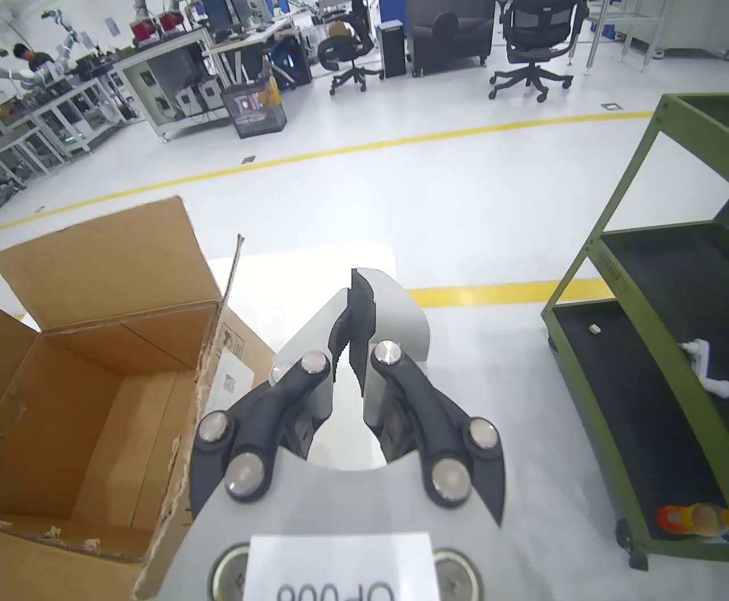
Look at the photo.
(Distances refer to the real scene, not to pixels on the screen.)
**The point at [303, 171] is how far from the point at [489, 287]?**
1.65 metres.

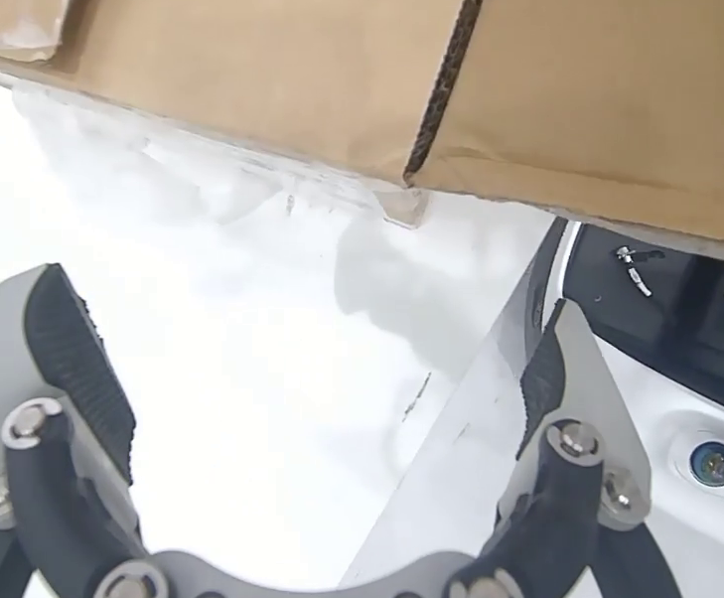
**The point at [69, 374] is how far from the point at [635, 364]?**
0.59 metres.

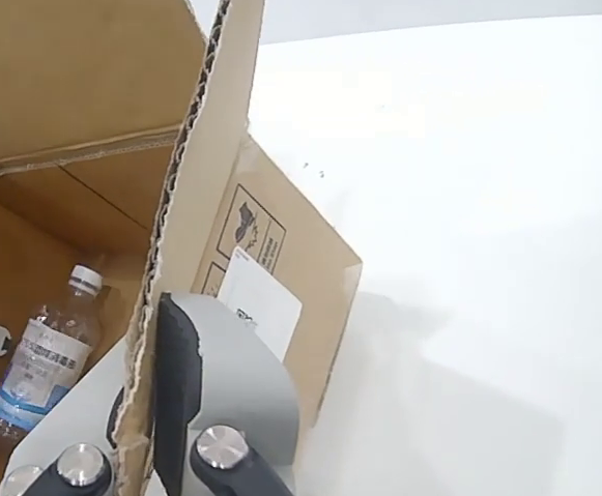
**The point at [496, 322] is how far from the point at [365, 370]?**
0.09 metres.

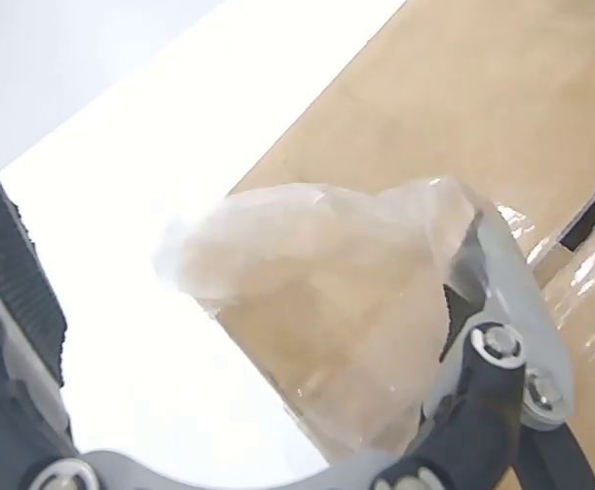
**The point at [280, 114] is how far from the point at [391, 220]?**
0.25 metres.

